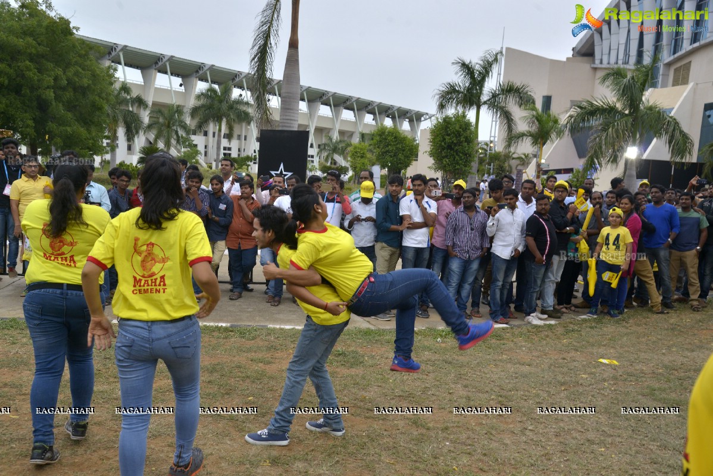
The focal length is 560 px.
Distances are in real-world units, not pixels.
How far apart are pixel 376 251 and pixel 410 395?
3708 millimetres

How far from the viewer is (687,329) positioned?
27.8 feet

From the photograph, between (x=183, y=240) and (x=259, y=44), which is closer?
(x=183, y=240)

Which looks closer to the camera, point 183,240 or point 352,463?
point 183,240

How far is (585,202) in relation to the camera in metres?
10.9

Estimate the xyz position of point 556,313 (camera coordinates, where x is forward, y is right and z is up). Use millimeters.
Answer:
(8836, 3124, -1178)

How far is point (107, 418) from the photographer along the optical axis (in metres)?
4.36

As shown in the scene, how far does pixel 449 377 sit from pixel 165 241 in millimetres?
3533

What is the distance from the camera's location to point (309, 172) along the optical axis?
64.7m

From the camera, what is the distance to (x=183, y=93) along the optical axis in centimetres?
6219

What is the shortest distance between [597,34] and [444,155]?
29518 millimetres

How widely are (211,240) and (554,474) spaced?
249 inches

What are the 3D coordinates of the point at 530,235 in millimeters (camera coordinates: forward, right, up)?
(8234, 2538, 39)

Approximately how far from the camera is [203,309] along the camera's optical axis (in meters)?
3.37

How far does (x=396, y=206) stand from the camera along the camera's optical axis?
824 centimetres

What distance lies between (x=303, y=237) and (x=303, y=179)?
22.0 ft

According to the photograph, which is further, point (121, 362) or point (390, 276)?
point (390, 276)

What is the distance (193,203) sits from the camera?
8289 millimetres

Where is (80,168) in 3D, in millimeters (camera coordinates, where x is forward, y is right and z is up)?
(3744, -1829, 464)

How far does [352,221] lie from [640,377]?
13.8 feet

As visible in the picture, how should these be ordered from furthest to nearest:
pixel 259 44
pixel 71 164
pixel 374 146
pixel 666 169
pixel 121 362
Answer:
pixel 374 146 → pixel 666 169 → pixel 259 44 → pixel 71 164 → pixel 121 362

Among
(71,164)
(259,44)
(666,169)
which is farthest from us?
(666,169)

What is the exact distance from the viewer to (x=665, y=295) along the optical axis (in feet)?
32.2
